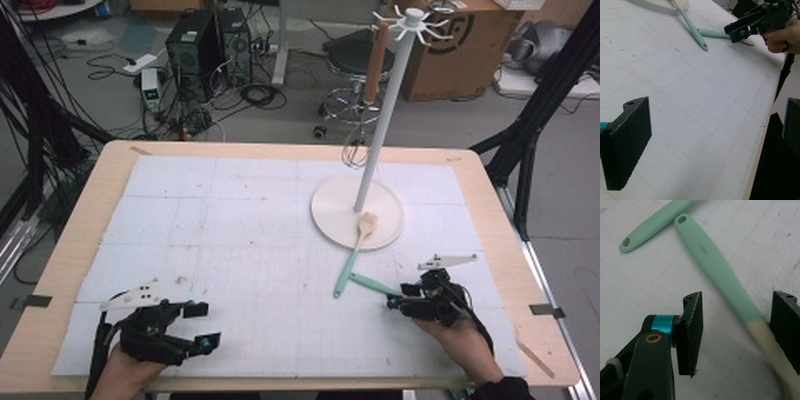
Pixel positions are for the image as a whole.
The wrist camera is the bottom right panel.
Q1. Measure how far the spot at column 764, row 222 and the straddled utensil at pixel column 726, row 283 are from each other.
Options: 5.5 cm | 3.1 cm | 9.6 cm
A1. 5.5 cm

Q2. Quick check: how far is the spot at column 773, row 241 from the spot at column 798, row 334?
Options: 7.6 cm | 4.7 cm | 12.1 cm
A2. 7.6 cm

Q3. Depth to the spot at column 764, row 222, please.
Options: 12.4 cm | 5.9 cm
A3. 12.4 cm

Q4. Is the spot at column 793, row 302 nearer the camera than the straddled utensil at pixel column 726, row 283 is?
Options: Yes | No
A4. Yes

